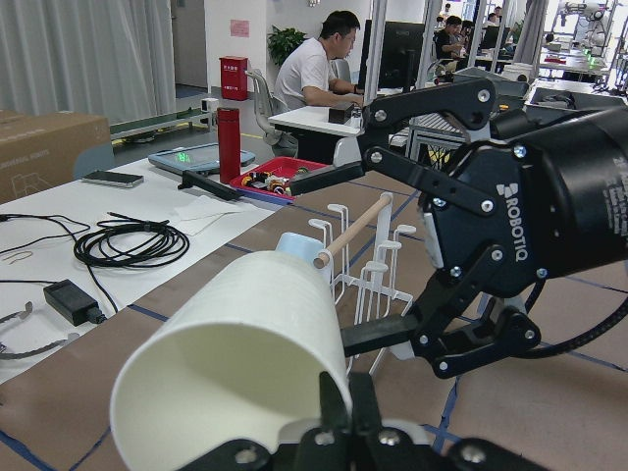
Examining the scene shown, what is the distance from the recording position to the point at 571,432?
1.756ft

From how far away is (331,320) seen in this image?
165mm

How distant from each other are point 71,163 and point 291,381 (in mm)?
3183

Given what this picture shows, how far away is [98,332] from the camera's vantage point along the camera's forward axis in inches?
25.03

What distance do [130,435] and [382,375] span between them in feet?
1.62

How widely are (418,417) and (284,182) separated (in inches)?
35.68

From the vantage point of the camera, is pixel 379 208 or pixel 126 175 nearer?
pixel 379 208

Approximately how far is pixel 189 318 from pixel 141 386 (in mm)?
36

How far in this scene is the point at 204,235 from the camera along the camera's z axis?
1086 millimetres

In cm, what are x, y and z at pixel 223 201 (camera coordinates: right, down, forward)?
(-25.8, -9.9, 126.2)

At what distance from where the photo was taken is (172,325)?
138mm

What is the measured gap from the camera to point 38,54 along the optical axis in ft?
11.05

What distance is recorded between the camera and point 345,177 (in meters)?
0.21

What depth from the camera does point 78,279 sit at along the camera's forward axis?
2.906ft

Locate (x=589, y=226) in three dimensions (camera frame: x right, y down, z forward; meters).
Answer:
(0.116, -0.005, 0.193)

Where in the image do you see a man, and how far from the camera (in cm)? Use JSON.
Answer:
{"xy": [316, 69], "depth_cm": 258.5}

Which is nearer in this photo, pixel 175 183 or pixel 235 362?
pixel 235 362

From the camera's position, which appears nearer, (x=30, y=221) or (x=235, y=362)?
(x=235, y=362)
